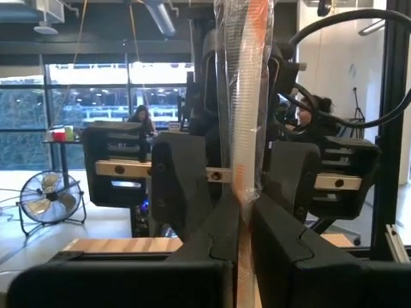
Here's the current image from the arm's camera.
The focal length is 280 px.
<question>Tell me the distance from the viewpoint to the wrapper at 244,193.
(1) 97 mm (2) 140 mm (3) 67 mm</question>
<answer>1</answer>
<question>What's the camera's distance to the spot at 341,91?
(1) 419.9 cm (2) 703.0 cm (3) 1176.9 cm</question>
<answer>1</answer>
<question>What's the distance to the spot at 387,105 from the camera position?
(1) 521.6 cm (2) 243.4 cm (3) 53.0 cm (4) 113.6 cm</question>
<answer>3</answer>
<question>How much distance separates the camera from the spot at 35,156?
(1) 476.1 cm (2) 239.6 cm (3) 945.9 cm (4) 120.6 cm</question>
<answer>1</answer>
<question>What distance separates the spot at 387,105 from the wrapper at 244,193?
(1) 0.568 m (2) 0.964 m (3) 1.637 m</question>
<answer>1</answer>
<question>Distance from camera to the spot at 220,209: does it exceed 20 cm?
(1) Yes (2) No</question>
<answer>2</answer>
